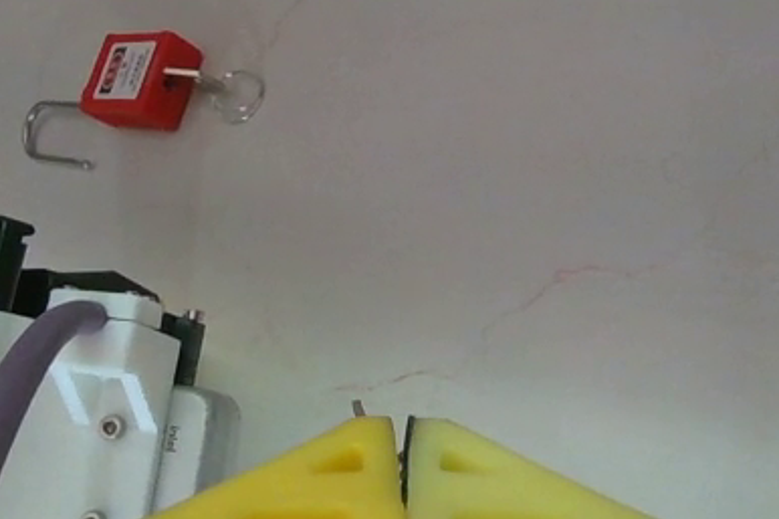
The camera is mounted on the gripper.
Q1. Check whether the key at 235,93 lies right of the TCP. Reply YES or NO.
A1. NO

Q2. Could you work out how far sideways the hand has to go to line up with the red padlock at 136,83? Reply in plain English.
A2. 11.3 centimetres to the left or so.

